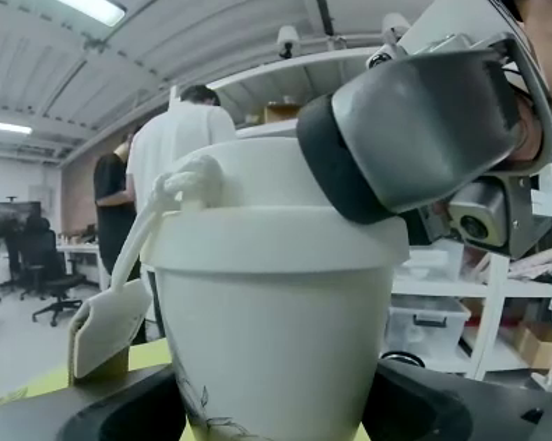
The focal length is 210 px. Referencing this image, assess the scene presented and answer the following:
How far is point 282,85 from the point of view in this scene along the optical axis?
142.0 centimetres

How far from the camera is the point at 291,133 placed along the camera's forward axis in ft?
4.038

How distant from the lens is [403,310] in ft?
3.115

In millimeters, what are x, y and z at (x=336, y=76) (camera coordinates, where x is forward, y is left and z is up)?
(1294, -393, 970)

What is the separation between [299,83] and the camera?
1.384 meters

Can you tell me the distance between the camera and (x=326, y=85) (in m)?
1.413

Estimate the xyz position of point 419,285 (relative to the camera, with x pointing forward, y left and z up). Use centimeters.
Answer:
(93.4, -74.3, -30.6)

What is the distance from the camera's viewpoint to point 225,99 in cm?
155.3

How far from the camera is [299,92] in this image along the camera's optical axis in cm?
151.1

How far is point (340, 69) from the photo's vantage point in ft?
3.987

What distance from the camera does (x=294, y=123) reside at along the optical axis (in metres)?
1.161
